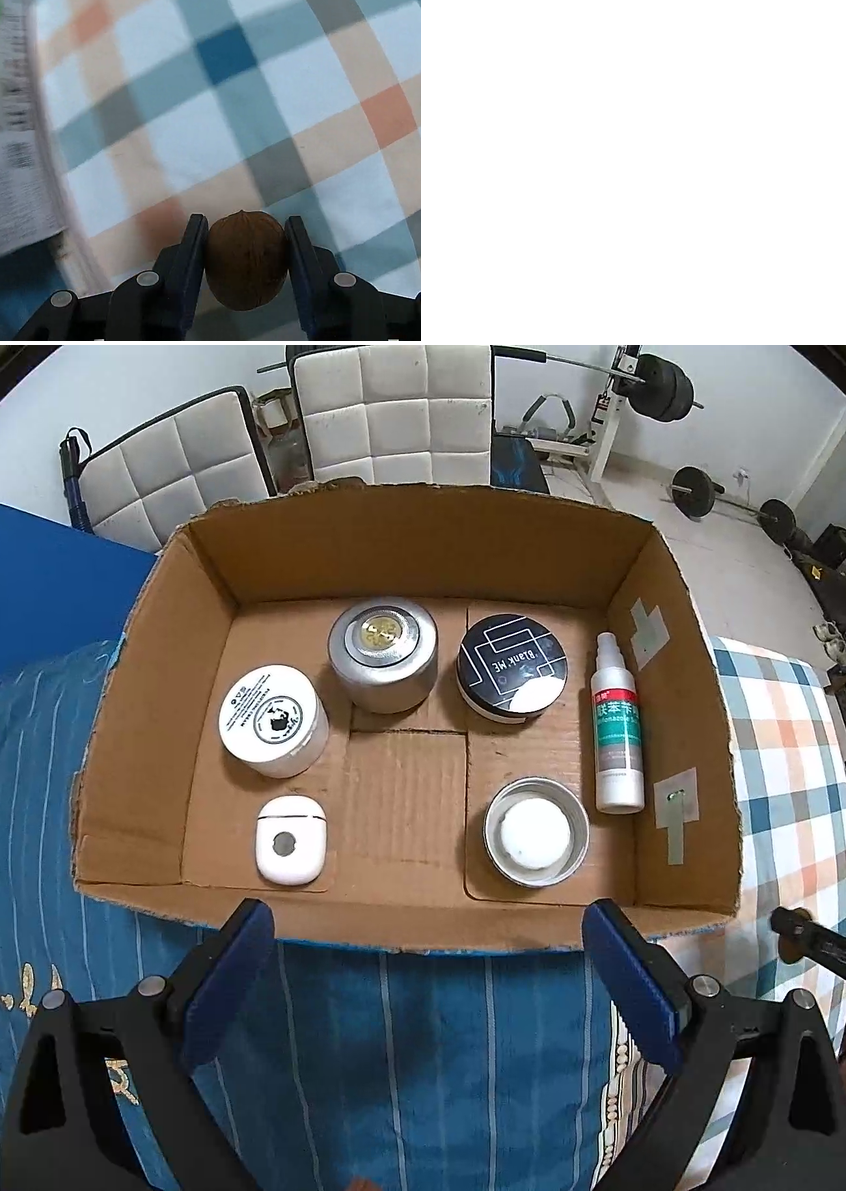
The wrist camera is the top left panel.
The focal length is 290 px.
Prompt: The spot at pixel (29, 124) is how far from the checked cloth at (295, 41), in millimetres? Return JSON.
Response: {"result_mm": 164}

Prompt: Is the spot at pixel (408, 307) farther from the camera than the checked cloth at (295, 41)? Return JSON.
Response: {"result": false}

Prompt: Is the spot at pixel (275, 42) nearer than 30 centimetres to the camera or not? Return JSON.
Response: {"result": true}

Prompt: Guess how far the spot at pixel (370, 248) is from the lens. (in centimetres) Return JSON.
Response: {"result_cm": 14.0}

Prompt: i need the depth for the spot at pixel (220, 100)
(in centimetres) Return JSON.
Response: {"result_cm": 14.8}

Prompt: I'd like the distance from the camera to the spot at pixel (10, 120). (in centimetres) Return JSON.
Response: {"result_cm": 14.3}

